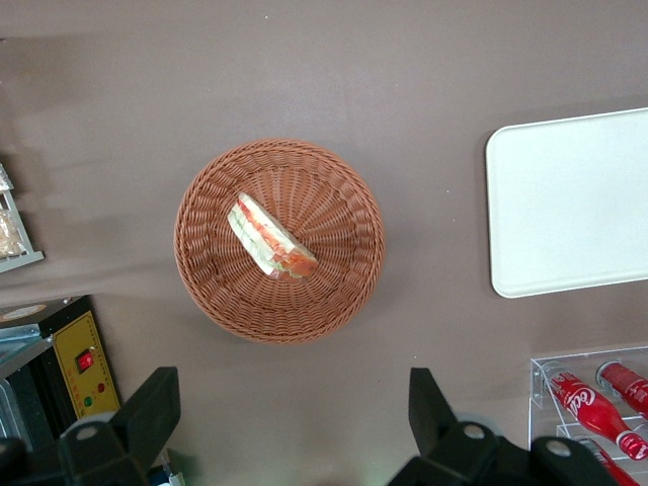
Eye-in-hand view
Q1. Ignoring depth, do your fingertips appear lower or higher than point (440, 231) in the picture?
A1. Lower.

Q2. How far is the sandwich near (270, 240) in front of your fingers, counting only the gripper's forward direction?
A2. 33.5 cm.

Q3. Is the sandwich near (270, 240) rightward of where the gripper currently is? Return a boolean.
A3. False

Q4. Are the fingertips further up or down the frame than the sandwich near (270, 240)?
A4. Down.

